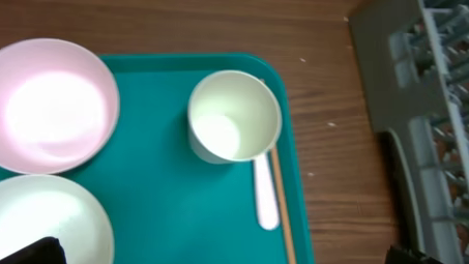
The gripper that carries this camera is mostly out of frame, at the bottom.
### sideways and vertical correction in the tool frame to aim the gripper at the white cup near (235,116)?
Right by 1.0 cm and down by 6.2 cm

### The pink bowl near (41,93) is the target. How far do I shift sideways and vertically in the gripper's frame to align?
Left by 17.5 cm and down by 3.0 cm

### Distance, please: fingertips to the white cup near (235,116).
About 26.1 cm

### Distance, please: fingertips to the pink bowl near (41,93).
About 29.3 cm

